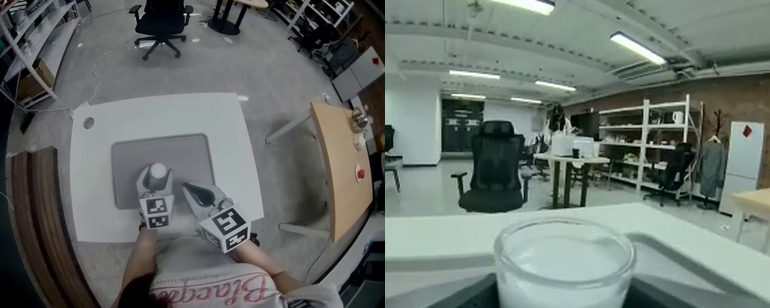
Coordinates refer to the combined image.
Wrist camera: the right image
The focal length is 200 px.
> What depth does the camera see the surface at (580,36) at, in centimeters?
310.1
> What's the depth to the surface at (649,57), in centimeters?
287.5
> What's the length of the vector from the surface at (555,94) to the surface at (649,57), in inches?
106.8
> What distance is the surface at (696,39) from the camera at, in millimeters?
2689
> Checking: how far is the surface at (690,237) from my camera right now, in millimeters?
301
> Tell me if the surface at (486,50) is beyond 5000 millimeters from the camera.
No.
